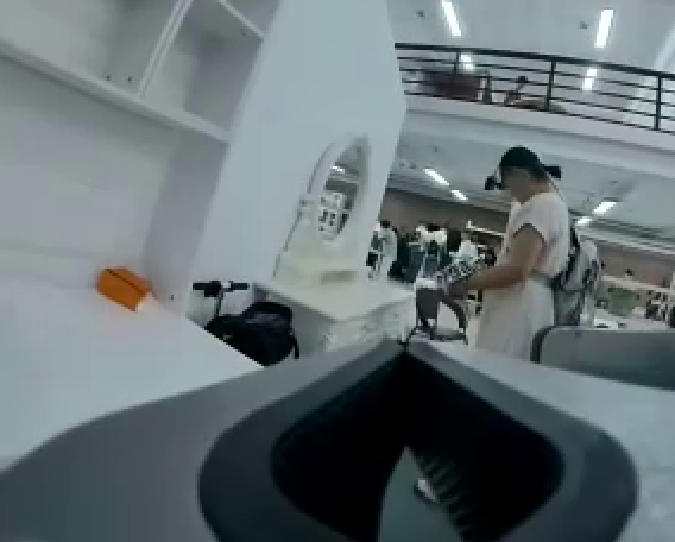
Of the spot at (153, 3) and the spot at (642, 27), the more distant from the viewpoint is the spot at (642, 27).
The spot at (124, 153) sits 0.92 metres from the camera.
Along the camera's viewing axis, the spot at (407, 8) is 4.90 metres out.
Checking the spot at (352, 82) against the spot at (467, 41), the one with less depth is the spot at (352, 82).
